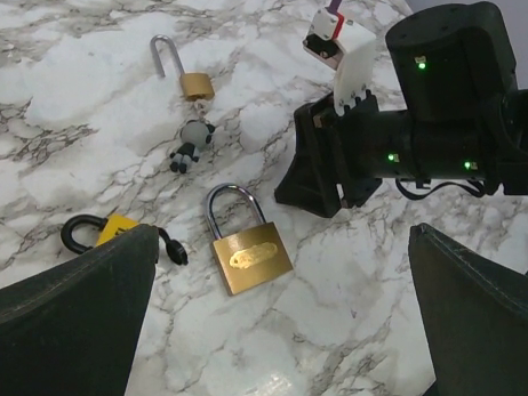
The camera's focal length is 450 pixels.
width of the brass padlock at (253, 257) in scene - 2.3 inches
the brass padlock at (253, 257) longest visible dimension - 4.0 inches
distance the panda charm at (197, 135) to the brass padlock at (253, 257) - 4.9 inches
